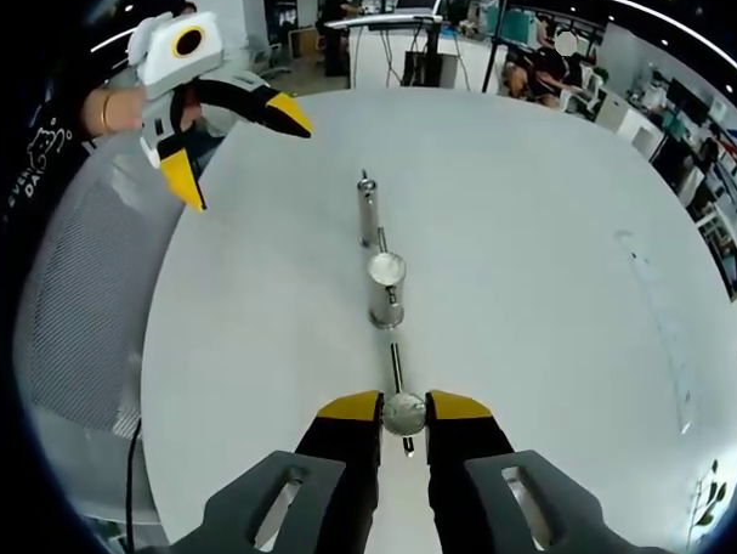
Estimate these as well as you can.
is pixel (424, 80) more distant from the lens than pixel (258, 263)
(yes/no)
Yes.
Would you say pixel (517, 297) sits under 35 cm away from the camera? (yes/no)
Yes.
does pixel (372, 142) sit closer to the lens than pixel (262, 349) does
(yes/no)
No.
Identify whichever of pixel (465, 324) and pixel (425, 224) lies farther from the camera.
Pixel (425, 224).
